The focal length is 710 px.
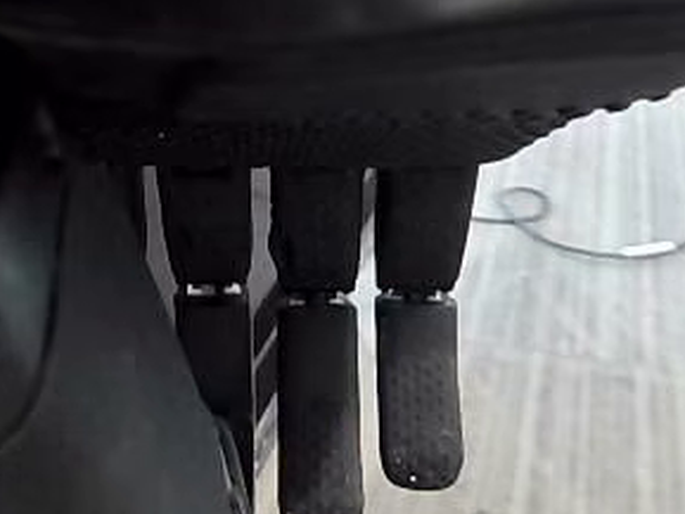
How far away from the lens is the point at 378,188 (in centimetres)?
13.1

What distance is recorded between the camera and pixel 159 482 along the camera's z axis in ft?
0.240

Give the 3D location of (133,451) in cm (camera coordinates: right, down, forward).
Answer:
(-2.1, 1.9, 7.0)

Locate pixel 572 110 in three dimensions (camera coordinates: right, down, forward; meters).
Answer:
(0.023, -0.015, 0.073)

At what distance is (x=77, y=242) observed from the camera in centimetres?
6.3

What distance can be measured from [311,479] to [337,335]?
26mm

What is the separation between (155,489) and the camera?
7.2cm

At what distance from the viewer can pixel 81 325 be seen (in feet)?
0.206

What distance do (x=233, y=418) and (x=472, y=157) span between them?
64mm

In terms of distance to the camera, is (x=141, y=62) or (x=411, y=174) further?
(x=411, y=174)

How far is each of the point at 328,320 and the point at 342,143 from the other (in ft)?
0.184

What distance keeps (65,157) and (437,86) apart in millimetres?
34

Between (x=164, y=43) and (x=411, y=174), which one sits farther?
(x=411, y=174)

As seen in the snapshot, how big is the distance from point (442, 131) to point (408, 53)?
0.083 ft

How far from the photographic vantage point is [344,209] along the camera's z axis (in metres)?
0.125

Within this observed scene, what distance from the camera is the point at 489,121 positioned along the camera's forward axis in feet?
0.266

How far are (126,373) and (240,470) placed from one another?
55mm

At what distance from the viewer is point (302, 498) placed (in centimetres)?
12.7

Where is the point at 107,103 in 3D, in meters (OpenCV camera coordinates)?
(-0.021, -0.014, 0.063)

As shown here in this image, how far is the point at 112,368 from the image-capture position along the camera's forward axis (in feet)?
0.221
